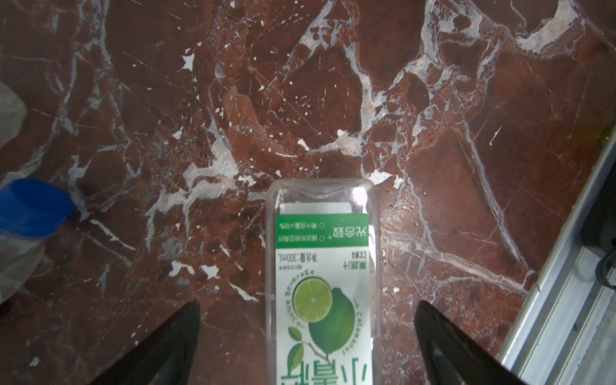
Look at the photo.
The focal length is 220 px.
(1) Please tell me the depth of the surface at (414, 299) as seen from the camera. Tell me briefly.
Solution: Its depth is about 6.5 in.
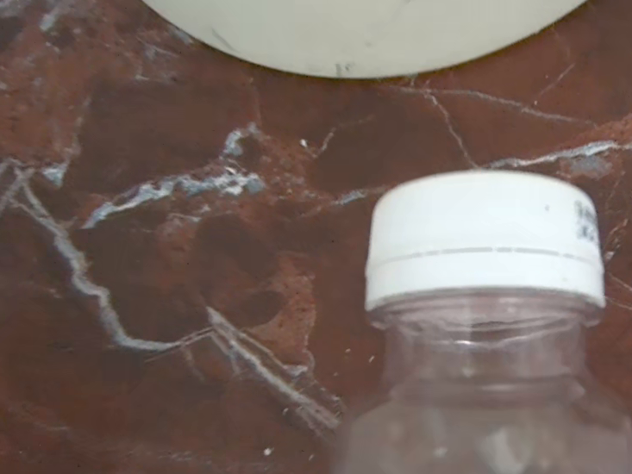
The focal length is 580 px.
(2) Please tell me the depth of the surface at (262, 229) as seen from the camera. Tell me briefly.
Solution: Its depth is about 7.3 in.
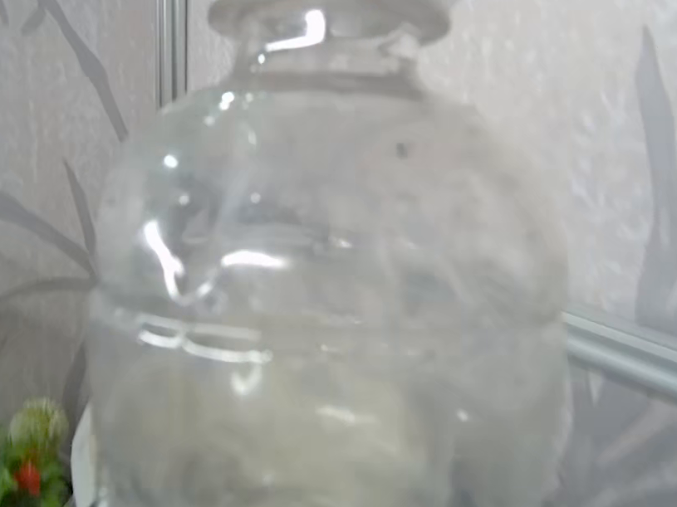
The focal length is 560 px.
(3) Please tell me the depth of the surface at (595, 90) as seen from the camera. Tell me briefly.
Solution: Its depth is about 16.7 in.
